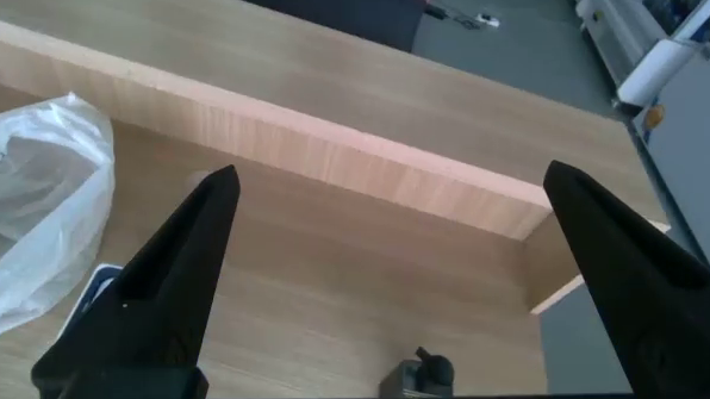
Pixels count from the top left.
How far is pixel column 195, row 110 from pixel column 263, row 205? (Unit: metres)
Roughly 0.191 metres in a straight line.
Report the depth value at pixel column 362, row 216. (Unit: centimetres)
It's 66.9 centimetres away.
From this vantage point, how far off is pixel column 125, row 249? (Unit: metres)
Roughly 0.543 metres from the viewpoint.
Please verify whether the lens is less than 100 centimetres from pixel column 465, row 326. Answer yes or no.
Yes
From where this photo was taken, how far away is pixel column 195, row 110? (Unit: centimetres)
Depth: 63.6 centimetres.
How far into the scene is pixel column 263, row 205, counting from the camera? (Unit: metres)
0.639 metres.
